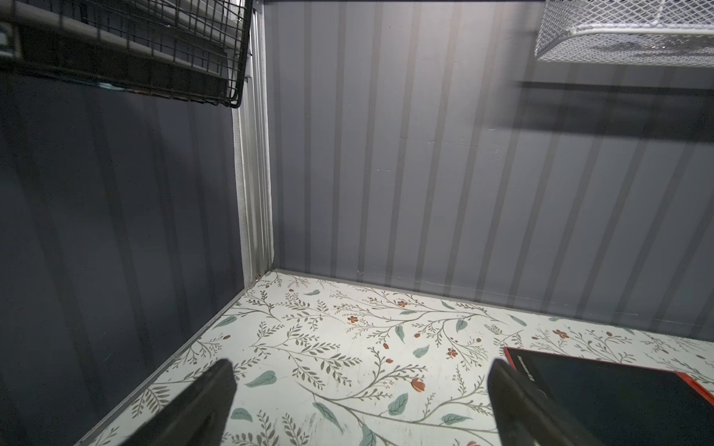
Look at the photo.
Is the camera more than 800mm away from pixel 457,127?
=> No
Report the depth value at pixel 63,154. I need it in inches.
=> The camera is 9.0in from pixel 63,154.
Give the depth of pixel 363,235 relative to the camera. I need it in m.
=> That's 0.499m.
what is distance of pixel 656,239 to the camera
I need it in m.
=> 0.395m or so.
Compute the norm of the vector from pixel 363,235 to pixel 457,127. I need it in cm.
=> They're about 23.8cm apart.
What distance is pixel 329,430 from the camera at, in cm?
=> Roughly 24.4cm from the viewpoint.
